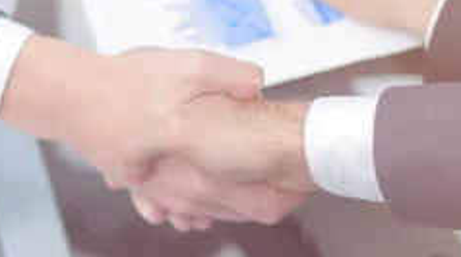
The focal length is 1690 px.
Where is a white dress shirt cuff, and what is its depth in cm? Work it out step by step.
Position in the image: (343, 147)
Endpoints: (336, 99), (351, 198)
Size in the image = √((351 - 336)² + (198 - 99)²) = 100 px
Physical size ≈ 6.7 cm
Distance = focal length · physical size / size in the image = 1690 · 6.7 / 100 = 113.2 cm
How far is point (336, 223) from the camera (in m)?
1.21
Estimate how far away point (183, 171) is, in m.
1.16
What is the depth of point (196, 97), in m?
1.17
